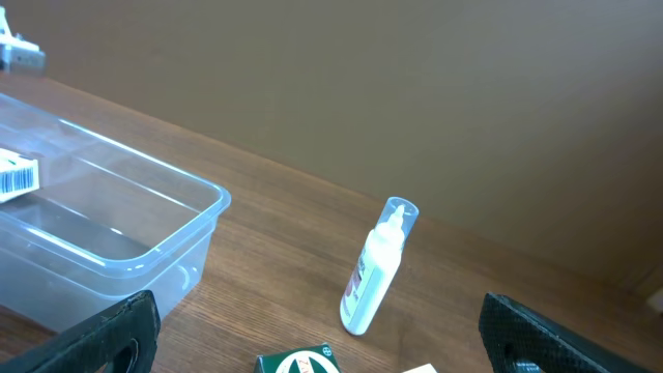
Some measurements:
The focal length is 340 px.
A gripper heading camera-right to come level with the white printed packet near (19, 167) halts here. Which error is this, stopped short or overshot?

overshot

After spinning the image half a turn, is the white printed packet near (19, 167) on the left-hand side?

no

